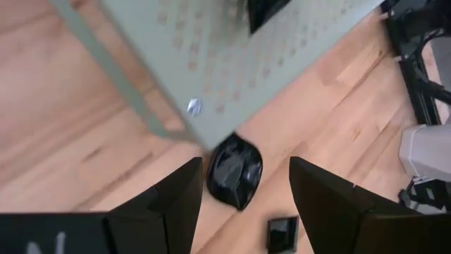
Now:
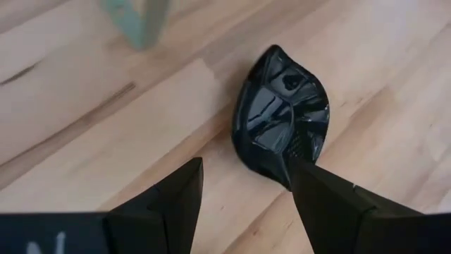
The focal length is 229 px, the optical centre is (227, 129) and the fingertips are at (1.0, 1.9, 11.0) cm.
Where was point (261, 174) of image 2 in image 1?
[222, 201]
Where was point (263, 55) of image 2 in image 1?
[225, 140]
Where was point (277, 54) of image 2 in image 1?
[233, 139]
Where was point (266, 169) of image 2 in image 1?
[226, 198]
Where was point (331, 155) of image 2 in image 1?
[267, 187]
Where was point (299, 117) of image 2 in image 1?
[245, 168]
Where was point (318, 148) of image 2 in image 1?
[256, 185]
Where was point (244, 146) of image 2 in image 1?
[213, 186]
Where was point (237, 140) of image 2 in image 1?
[209, 183]
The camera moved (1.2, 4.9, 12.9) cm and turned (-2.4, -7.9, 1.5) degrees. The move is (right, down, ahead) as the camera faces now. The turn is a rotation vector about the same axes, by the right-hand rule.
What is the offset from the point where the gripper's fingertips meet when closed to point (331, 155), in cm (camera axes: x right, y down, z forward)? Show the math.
Same point in image 1: (267, 187)
Lens distortion: small
Corrected for the turn = (267, 187) rotated by (2.4, 7.9, -1.5) degrees = (301, 177)
Parallax in x = 301 - 331 = -30 px
Pixels from centre = 301 - 227 = 74 px
Depth = (focal length * move right - pixels from centre * move ahead) / parallax = (229 * 1.2 - 74 * 12.9) / (-30) = (274.8 - 954.6) / (-30) = -679.8 / (-30) = 22.7 cm
Right of the camera = (x - centre x) * depth / focal length = (331 - 227) * 22.7 / 229 = 10.3 cm
Down from the camera = (y - centre y) * depth / focal length = (155 - 129) * 22.7 / 229 = 2.6 cm
From the fingertips = (right, down, depth) - fingertips = (10.3, 2.6, 22.7) - (1.0, 1.9, 11.0) = (9.3, 0.7, 11.7) cm
Is that point where the fingertips would close? no
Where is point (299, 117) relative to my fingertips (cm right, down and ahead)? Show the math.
Same point in image 1: (245, 168)
Lens distortion: small
Corrected for the turn = (245, 168) rotated by (2.4, 7.9, -1.5) degrees = (278, 158)
Parallax in y = 158 - 117 = 41 px
Pixels from centre = 158 - 129 = 29 px
Depth = (focal length * move down - pixels from centre * move ahead) / parallax = (229 * 4.9 - 29 * 12.9) / 41 = (1122.1 - 374.1) / 41 = 748 / 41 = 18.2 cm
Right of the camera = (x - centre x) * depth / focal length = (299 - 227) * 18.2 / 229 = 5.7 cm
Down from the camera = (y - centre y) * depth / focal length = (117 - 129) * 18.2 / 229 = -1.0 cm
From the fingertips = (right, down, depth) - fingertips = (5.7, -1.0, 18.2) - (1.0, 1.9, 11.0) = (4.7, -2.9, 7.2) cm
Is that point where the fingertips would close? no
